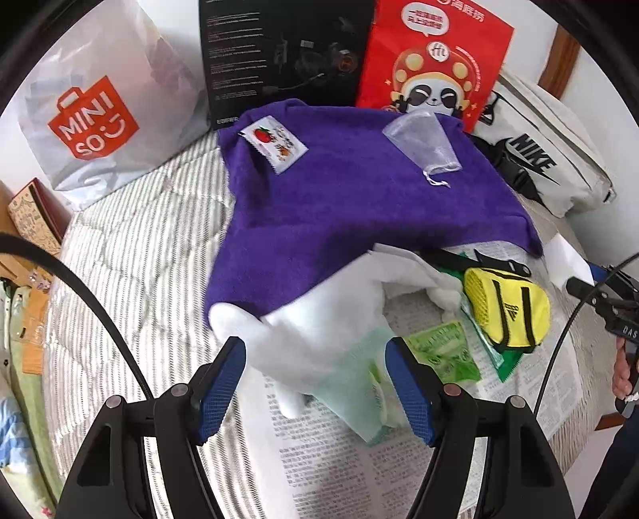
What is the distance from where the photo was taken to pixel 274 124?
0.241 metres

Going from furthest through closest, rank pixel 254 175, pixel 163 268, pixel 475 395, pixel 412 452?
pixel 254 175 > pixel 163 268 > pixel 475 395 > pixel 412 452

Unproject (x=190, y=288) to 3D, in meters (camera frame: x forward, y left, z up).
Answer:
(0.184, 0.104, -0.009)

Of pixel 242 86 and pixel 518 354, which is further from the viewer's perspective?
pixel 242 86

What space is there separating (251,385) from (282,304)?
0.209 feet

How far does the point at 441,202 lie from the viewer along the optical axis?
0.808ft

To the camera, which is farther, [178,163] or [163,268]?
[178,163]

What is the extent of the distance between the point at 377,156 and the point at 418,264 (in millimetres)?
172

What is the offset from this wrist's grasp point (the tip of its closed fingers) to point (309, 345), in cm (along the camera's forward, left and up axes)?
(2.3, 0.4, -0.9)

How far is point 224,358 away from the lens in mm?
92

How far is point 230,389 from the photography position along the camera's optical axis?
9.0 cm

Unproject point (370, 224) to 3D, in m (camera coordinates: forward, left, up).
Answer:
(0.181, -0.042, 0.040)

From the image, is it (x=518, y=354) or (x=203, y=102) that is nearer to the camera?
(x=518, y=354)

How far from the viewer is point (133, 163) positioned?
21.5cm

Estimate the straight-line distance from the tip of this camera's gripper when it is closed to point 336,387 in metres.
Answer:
0.038

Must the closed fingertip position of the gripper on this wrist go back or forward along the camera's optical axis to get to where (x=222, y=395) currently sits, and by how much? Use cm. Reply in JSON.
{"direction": "back", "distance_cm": 4.9}

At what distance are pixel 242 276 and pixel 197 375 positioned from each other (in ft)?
0.308

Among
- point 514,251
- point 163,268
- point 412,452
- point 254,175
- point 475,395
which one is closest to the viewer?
point 412,452

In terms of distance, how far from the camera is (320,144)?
0.273 metres

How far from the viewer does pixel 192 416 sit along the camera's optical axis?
0.210ft

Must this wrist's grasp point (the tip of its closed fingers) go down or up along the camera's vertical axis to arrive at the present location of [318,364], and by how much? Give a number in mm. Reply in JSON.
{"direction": "down", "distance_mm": 21}

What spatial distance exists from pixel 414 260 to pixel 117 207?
32.9 centimetres

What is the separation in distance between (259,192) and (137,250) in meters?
0.136

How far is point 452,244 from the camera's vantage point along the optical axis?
0.219m

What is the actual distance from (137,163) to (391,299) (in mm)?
324

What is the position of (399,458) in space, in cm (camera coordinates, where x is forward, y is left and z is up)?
(13.2, -6.0, -13.0)

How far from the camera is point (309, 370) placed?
14.5 centimetres
